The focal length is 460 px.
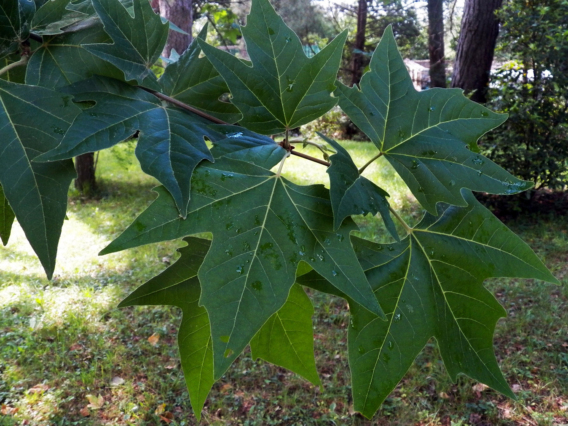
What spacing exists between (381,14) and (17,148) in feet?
42.3

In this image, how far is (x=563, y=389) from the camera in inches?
128

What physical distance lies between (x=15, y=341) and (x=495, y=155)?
17.3ft

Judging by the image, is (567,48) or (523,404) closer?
(523,404)

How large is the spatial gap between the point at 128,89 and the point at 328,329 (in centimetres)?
349

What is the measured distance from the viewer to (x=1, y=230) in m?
0.71

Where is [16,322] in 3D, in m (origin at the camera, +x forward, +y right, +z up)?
(3.76, -2.19, -0.90)

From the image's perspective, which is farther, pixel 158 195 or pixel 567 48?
pixel 567 48

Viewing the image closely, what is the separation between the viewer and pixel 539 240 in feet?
17.2

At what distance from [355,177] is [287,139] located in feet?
0.35

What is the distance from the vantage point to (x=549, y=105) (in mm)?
5467

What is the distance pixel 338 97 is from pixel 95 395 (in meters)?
3.16

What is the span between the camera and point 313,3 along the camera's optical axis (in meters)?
12.2

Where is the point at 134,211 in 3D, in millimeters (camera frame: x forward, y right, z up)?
(5924, -1924, 16)

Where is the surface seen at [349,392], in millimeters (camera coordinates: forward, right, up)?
(3258, 464, -1262)

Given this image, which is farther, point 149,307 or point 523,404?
point 149,307

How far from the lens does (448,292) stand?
661 millimetres

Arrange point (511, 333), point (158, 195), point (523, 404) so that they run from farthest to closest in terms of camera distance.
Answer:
point (511, 333) > point (523, 404) > point (158, 195)

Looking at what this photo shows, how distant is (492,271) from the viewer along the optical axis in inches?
26.0

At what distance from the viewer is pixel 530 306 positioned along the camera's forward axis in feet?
13.7

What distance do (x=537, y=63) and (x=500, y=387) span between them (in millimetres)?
5982

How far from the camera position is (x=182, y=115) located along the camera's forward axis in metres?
0.61

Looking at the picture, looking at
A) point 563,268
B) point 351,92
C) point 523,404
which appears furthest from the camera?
point 563,268
